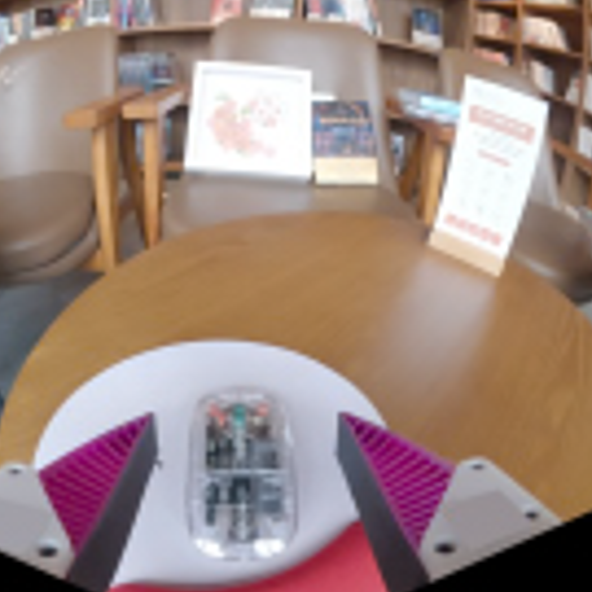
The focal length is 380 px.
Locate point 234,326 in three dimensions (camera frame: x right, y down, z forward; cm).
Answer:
(-5.2, 2.6, 32.3)

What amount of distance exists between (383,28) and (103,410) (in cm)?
222.8

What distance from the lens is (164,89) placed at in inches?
31.64

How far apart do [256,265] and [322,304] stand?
0.087 meters

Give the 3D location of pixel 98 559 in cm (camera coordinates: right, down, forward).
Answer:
(-4.7, 6.9, 7.0)

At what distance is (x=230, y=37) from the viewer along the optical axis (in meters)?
0.843

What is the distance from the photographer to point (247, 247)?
42.6cm

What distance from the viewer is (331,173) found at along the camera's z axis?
879 mm

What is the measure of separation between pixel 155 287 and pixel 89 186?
24.07 inches

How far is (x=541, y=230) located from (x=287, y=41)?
2.735 ft

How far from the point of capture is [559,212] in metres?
1.004

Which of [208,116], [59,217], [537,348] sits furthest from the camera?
[208,116]

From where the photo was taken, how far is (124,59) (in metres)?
1.496

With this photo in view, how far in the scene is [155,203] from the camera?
0.770m

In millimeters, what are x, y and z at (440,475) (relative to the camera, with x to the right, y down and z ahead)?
(45, 55, 101)

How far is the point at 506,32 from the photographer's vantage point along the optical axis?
7.662ft

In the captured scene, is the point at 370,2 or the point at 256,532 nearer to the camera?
the point at 256,532

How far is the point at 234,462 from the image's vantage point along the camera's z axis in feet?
0.643

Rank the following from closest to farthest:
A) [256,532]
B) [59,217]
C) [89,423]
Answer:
[256,532]
[89,423]
[59,217]

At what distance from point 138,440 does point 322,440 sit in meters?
0.146

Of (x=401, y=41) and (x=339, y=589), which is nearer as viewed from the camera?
(x=339, y=589)

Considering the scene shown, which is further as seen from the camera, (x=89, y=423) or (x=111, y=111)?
(x=111, y=111)

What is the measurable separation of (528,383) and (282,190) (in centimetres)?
65.3
